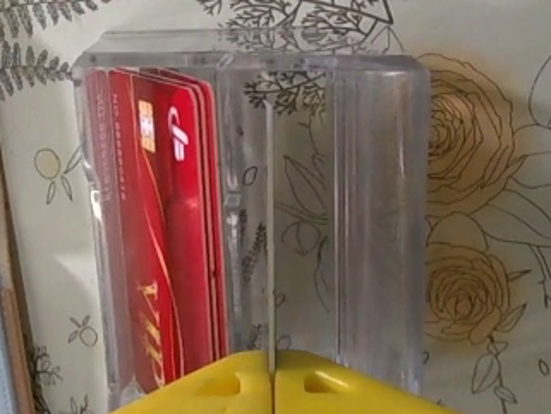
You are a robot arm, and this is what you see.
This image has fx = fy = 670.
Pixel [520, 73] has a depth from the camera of 154 millimeters.
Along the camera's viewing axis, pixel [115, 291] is 184 millimeters out.
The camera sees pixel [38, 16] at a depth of 173 millimeters.
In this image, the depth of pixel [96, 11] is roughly 169 millimeters.
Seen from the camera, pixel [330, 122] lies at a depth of 165 millimeters.
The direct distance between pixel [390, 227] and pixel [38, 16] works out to 107 millimeters.
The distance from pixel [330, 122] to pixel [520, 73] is 46 millimeters.
